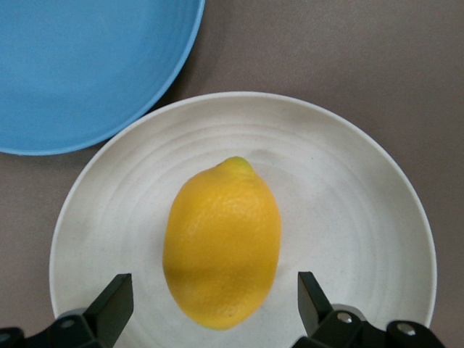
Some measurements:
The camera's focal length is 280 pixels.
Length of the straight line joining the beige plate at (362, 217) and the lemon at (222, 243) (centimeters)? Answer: 9 cm
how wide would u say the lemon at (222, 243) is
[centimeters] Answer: 6 cm
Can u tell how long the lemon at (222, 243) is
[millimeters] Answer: 86 mm
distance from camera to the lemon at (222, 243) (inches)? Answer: 5 in
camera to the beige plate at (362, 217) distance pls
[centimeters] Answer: 17 cm
